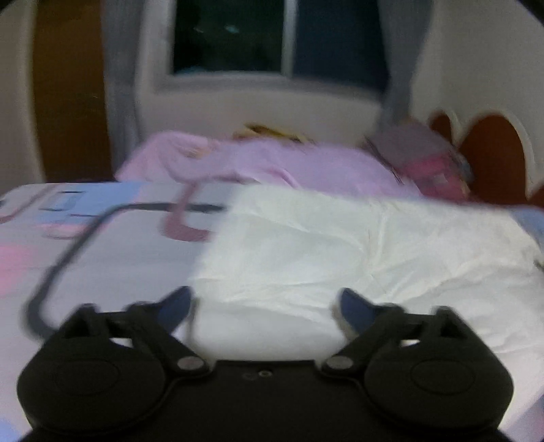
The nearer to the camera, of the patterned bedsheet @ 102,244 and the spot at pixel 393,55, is the patterned bedsheet @ 102,244.
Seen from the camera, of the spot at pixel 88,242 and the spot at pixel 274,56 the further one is the spot at pixel 274,56.
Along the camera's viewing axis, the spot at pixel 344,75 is 148 cm out.
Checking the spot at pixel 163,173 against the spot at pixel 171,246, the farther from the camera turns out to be the spot at pixel 163,173.
